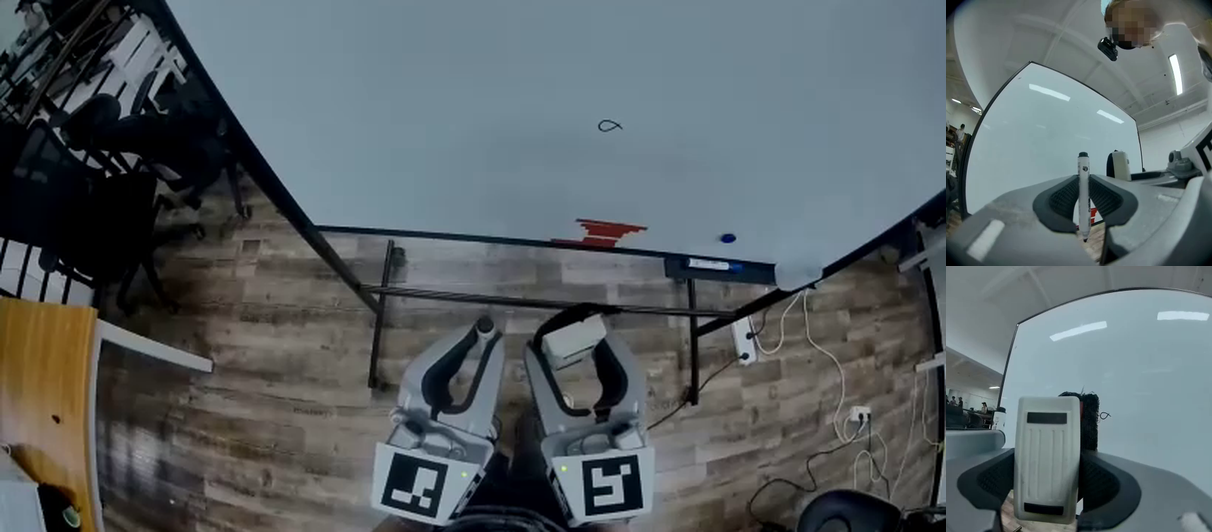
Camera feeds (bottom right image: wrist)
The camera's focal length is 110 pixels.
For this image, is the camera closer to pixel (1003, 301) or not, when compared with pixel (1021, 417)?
nope
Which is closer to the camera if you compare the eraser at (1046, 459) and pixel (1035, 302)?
eraser at (1046, 459)
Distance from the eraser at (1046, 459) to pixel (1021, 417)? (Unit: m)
0.038
